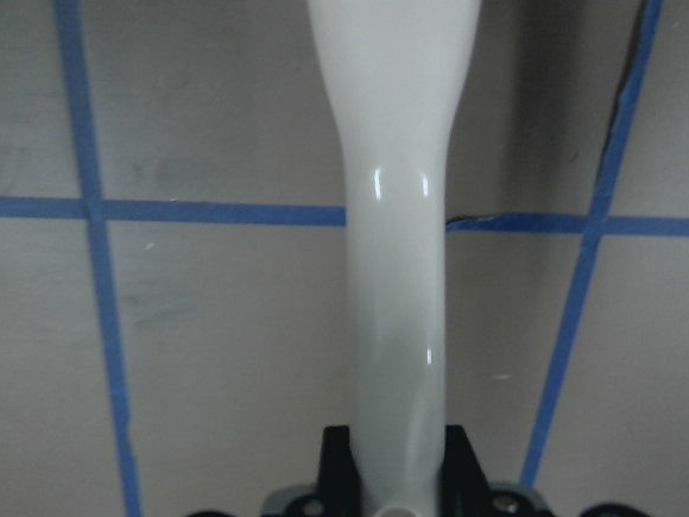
Is point (642,455) or point (359,224) the nearer one? Point (359,224)
Find the distance between point (642,455) and point (78,25). Approx. 37.8 cm
How far off is point (296,213) from whoever took this picture? Approx. 26.1 cm
what's the real distance point (245,11) to point (296,213) Approx. 8.9 cm
If I'm looking through this camera, how far away is point (112,252)? Approx. 26.7 cm
